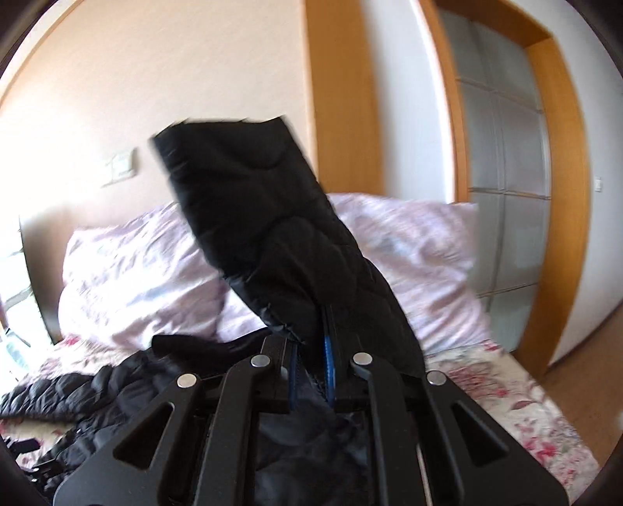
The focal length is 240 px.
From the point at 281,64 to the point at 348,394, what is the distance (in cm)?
60.9

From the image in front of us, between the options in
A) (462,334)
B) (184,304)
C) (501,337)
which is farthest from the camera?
(501,337)

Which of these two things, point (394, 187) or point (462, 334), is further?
point (394, 187)

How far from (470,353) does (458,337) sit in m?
0.058

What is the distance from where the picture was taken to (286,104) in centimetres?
45.8

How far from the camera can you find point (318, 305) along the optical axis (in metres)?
0.104

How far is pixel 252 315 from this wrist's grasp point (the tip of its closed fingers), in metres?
0.297

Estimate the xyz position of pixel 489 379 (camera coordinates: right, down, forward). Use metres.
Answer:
(0.323, 0.226, 0.298)

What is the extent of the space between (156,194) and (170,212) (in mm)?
137

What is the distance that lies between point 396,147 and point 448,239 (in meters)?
0.228

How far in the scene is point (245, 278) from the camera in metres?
0.087

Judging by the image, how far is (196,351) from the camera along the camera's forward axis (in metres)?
0.344

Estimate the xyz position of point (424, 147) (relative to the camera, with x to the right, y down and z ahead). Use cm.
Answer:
(25.9, -24.2, 46.1)

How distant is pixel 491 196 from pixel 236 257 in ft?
3.374

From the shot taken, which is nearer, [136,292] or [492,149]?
[136,292]

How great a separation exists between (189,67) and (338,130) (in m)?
0.443

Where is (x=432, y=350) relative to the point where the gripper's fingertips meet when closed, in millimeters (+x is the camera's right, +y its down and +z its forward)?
(211, 130, 227)

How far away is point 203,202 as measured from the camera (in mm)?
76

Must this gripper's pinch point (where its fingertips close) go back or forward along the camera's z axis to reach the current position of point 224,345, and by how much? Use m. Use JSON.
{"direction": "forward", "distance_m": 0.231}

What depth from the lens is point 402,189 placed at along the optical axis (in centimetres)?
49.1

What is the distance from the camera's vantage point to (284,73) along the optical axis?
0.434m

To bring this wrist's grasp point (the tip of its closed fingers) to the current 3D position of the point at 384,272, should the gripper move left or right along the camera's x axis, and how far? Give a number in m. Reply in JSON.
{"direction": "right", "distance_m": 0.122}

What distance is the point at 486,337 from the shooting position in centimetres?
35.5

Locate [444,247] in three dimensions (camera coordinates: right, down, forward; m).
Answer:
(0.253, -0.014, 0.402)

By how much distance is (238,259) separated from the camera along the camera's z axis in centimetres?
8.6

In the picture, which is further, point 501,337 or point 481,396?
point 501,337

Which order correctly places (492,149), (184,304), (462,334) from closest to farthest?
1. (462,334)
2. (184,304)
3. (492,149)
